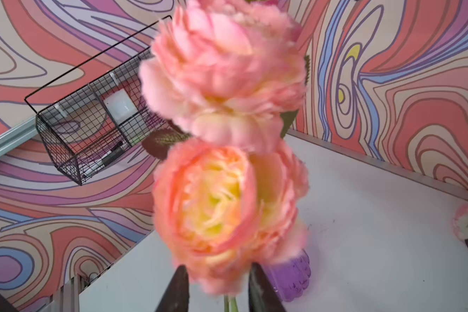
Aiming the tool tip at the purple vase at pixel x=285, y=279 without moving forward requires 11.5 cm right and 25.9 cm down.
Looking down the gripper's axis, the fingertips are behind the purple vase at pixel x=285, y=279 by 17.6 cm.
